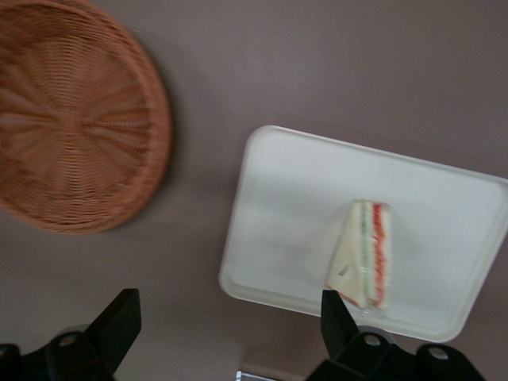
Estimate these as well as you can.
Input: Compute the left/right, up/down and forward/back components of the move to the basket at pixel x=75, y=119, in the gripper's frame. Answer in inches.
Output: Left: 9.2 inches, then up: 4.4 inches, then forward: 11.0 inches.
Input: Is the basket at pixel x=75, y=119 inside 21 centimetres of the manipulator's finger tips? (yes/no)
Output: No.
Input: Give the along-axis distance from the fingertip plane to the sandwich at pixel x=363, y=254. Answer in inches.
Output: 10.1 inches.
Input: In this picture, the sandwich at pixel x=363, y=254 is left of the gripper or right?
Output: Right.
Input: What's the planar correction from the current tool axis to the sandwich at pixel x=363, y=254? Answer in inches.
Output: Right: 6.5 inches, then down: 2.9 inches.
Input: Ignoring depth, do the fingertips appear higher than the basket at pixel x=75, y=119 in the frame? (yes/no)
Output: No.
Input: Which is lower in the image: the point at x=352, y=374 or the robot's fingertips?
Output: The point at x=352, y=374.
